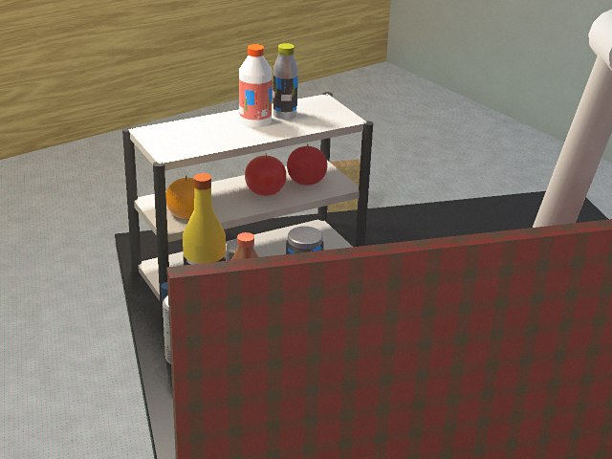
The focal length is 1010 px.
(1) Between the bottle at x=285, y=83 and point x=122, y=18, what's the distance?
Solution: Around 8.9 ft.
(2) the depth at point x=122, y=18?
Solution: Around 14.5 ft.
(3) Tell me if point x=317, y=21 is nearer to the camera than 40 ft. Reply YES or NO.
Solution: YES.
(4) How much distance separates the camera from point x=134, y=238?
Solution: Around 6.5 ft.
